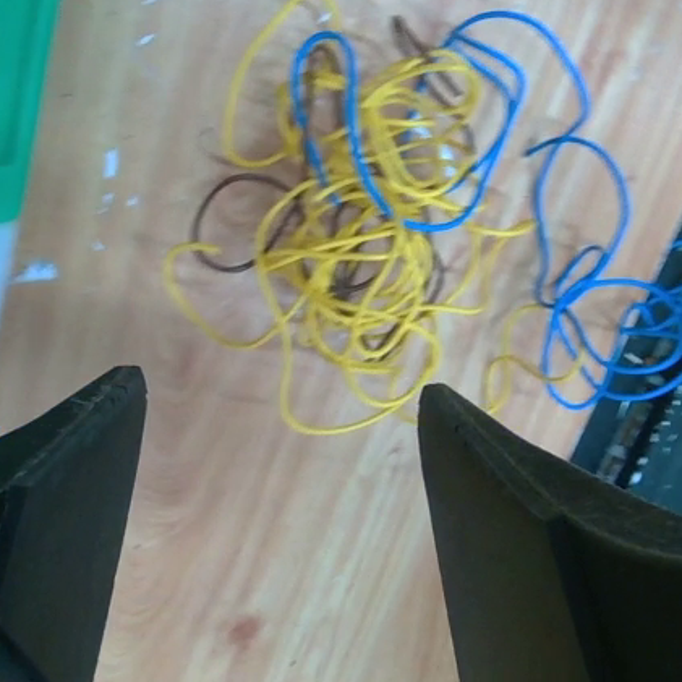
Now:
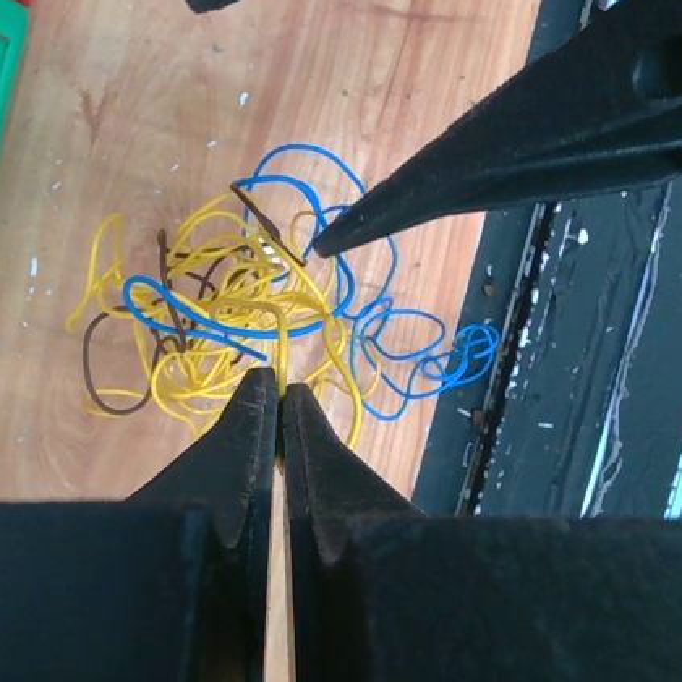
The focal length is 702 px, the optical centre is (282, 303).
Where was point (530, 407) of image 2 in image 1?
out of view
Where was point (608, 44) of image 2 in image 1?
moved
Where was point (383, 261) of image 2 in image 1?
[588, 171]
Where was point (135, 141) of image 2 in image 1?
out of view
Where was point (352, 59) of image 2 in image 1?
out of view
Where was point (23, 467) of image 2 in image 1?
hidden
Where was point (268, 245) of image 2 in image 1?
[443, 143]
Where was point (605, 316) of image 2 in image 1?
out of view
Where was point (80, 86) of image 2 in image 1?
out of view
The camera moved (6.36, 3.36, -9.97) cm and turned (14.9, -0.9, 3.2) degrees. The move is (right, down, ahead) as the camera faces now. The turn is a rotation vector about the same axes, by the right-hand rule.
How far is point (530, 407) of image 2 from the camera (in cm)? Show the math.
Same point in image 1: out of view, so can't triangulate
Depth by eye ≈ 38.2 cm
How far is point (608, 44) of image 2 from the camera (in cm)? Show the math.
Same point in image 1: it moved, so can't triangulate
Depth by eye ≈ 9.7 cm
